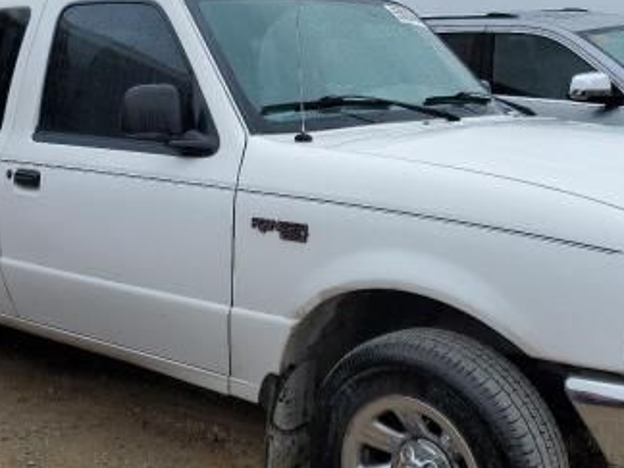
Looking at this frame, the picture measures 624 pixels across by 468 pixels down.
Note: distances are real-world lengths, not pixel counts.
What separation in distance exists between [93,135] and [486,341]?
1748 mm

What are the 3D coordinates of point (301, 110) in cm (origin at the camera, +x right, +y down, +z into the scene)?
(-4, -42, 339)

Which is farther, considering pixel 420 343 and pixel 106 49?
pixel 106 49

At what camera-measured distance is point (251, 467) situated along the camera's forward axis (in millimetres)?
3888

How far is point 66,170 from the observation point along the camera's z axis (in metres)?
3.76

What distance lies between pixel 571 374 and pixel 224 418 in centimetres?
216

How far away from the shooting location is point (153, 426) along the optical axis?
14.1 feet

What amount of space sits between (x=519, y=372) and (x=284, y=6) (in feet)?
5.91

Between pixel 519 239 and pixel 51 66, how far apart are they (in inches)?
87.3

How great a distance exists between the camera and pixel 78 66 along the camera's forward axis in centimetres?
391

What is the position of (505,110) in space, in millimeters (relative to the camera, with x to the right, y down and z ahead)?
(793, -504, 4089)

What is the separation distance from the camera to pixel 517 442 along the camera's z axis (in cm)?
257

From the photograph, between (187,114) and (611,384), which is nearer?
(611,384)

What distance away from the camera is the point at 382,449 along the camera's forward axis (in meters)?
2.91

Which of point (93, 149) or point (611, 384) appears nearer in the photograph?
point (611, 384)

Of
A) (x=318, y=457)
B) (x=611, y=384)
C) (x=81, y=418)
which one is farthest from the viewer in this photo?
(x=81, y=418)

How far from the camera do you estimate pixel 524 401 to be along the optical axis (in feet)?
8.64

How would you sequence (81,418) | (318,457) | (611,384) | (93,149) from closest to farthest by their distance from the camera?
(611,384)
(318,457)
(93,149)
(81,418)

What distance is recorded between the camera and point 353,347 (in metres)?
3.31

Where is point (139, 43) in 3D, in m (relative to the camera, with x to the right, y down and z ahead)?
(-0.63, -0.70, 3.67)

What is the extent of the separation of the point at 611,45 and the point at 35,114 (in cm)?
437

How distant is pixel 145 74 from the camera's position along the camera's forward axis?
3625mm

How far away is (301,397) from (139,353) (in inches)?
28.8
